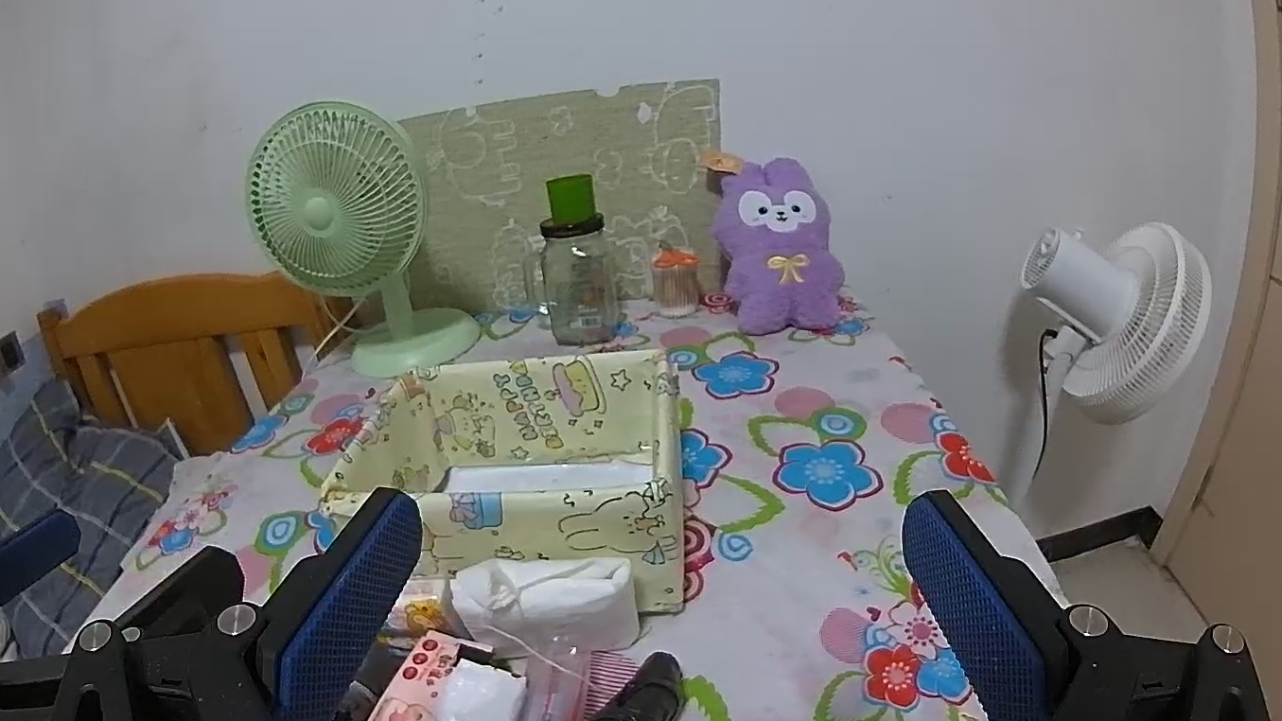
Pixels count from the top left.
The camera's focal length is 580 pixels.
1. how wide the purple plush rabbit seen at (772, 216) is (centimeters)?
11.9 cm
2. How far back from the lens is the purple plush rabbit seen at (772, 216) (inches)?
25.7 in
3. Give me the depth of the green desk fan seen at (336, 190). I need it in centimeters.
50.6 cm
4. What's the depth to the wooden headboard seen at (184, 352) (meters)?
0.790 m
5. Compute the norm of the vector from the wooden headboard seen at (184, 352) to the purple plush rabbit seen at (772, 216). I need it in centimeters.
101.3 cm
